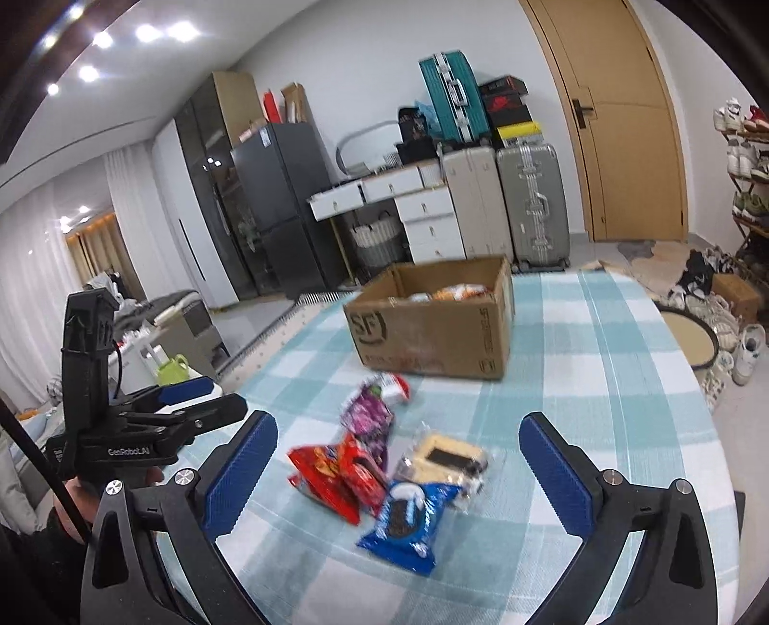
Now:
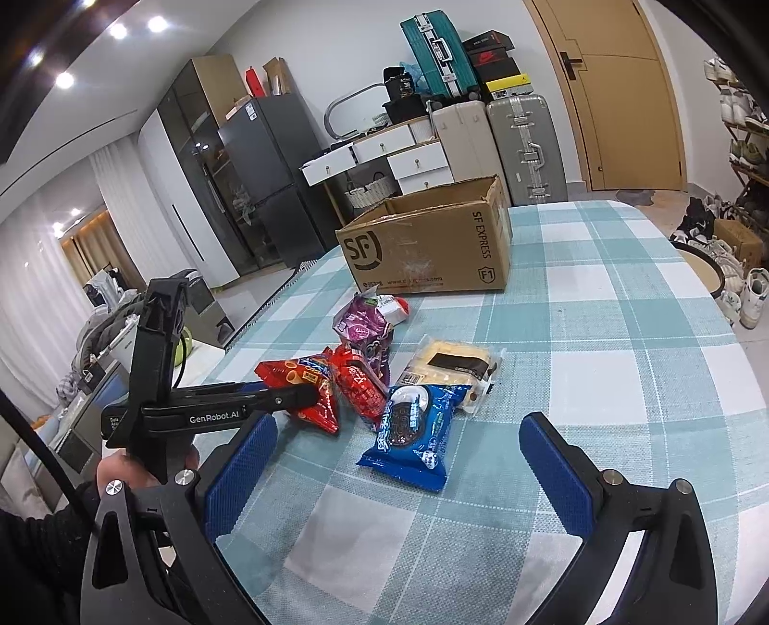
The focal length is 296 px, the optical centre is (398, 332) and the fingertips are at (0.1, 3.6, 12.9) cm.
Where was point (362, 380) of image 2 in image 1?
[366, 477]
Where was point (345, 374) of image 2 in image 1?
[352, 472]
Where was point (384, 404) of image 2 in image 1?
[384, 496]
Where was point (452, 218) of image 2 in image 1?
[459, 311]
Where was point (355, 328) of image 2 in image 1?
[360, 420]
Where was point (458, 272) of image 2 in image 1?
[459, 360]
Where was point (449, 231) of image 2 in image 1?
[455, 321]
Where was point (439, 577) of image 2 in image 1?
out of view
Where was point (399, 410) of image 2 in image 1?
[397, 505]
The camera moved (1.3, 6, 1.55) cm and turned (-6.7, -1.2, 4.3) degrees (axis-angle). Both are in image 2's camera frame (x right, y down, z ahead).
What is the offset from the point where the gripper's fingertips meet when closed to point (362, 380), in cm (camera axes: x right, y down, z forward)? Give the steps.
Same point in image 1: (366, 477)
Lens distortion: too large to triangulate
Depth by eye ≈ 23.2 cm
Right of the camera = (x − centre x) × depth / focal length = (362 − 398) × 23.2 / 296 = -2.8 cm
Down from the camera = (y − centre y) × depth / focal length = (380 − 332) × 23.2 / 296 = 3.8 cm
From the fingertips = (right, down, depth) − fingertips = (-2.8, 3.8, 23.2) − (0.1, 3.6, 12.9) = (-2.9, 0.2, 10.3) cm
Would closing now pinch that exact spot? no
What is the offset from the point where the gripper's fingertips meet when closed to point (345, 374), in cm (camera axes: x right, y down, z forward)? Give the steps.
Same point in image 1: (352, 472)
Lens distortion: too large to triangulate
Depth by eye ≈ 23.5 cm
Right of the camera = (x − centre x) × depth / focal length = (345 − 398) × 23.5 / 296 = -4.2 cm
Down from the camera = (y − centre y) × depth / focal length = (374 − 332) × 23.5 / 296 = 3.3 cm
From the fingertips = (right, down, depth) − fingertips = (-4.2, 3.3, 23.5) − (0.1, 3.6, 12.9) = (-4.3, -0.3, 10.6) cm
Would closing now pinch that exact spot? no
